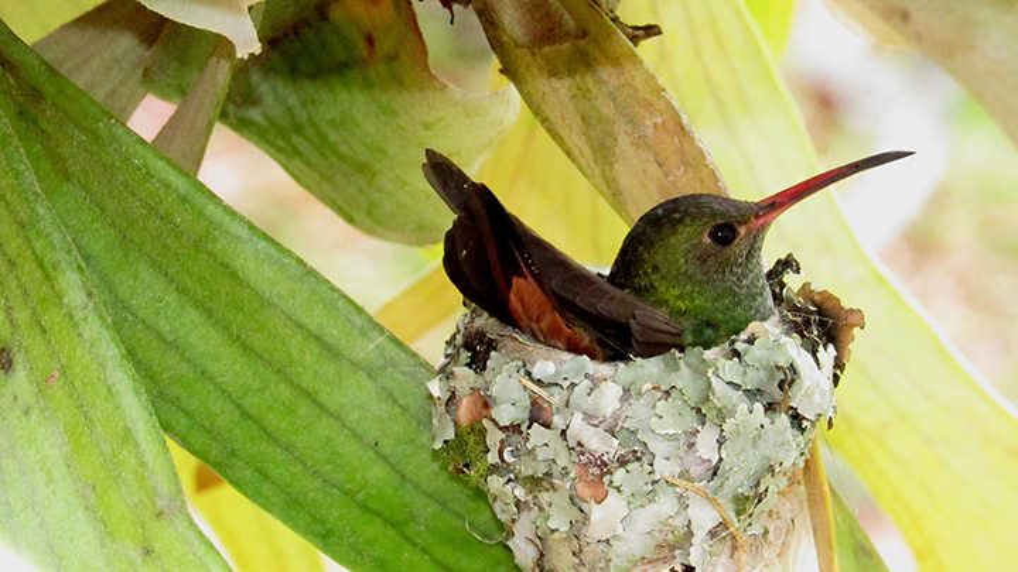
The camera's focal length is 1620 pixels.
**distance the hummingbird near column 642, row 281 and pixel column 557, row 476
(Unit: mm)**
42 millimetres

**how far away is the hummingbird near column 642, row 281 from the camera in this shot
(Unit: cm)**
21.9 centimetres

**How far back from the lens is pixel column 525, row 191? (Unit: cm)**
23.2 centimetres

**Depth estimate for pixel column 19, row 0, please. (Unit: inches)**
8.3 inches

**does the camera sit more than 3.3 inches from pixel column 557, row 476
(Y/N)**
Y

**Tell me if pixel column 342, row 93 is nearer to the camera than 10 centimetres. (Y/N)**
N

